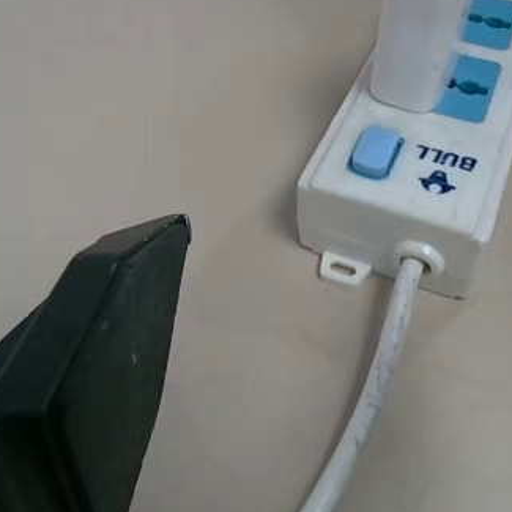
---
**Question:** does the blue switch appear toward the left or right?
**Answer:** Right

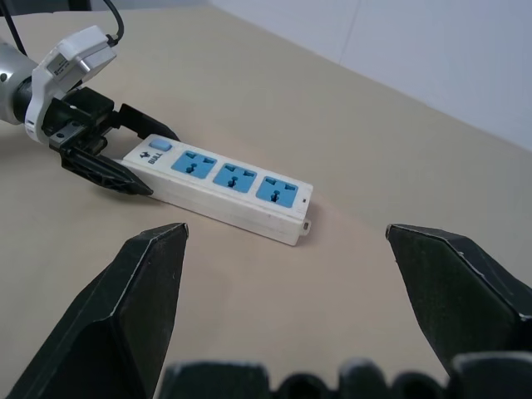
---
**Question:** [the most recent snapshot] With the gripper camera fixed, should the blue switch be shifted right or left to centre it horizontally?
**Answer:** Right

